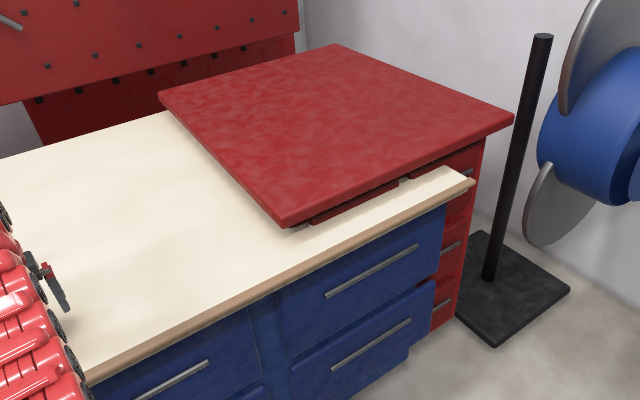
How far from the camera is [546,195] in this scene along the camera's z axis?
1.386 metres

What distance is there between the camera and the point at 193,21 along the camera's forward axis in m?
1.977

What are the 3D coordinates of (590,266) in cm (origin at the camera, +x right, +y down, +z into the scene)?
(124.3, 30.6, 203.9)

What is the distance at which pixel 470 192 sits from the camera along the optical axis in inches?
57.26

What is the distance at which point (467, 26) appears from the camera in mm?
2113

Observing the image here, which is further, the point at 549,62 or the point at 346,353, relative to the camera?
the point at 549,62

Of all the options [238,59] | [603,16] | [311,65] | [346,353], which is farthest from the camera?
[238,59]

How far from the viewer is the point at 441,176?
4.105 ft

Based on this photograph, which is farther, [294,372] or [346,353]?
[346,353]

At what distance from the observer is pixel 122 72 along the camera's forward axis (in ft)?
6.280

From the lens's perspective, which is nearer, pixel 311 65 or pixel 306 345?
pixel 306 345

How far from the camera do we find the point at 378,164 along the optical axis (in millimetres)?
1155

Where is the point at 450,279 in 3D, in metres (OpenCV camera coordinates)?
(0.502, 0.306, 1.708)

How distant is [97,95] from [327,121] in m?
1.478

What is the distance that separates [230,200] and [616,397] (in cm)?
156.7

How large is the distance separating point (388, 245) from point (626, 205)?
45.94 inches

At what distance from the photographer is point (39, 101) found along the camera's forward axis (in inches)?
83.28

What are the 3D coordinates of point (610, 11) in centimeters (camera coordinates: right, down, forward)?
(70.9, -46.0, 108.3)

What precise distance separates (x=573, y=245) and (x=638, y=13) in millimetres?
1200

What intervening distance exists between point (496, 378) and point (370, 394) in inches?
19.36

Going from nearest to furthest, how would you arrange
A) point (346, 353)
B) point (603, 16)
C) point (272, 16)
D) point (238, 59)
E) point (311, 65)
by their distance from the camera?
1. point (603, 16)
2. point (346, 353)
3. point (311, 65)
4. point (272, 16)
5. point (238, 59)

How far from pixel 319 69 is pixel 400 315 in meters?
0.971

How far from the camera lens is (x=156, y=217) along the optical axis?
1180 millimetres
